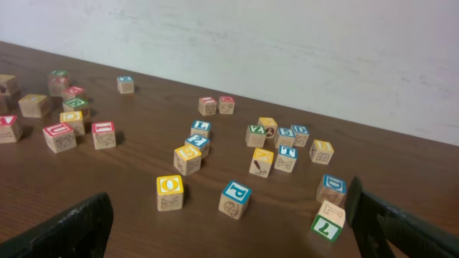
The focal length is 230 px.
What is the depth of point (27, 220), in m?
0.246
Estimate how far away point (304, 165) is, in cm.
40.9
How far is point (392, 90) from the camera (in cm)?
54.6
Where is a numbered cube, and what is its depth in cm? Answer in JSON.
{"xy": [330, 217], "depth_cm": 28.0}
